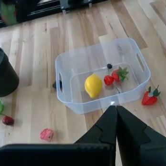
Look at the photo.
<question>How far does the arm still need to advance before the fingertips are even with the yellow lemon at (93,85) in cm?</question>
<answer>24.1 cm</answer>
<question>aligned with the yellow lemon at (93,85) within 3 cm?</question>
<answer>no</answer>
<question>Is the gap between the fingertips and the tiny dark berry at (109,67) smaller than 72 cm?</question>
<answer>yes</answer>
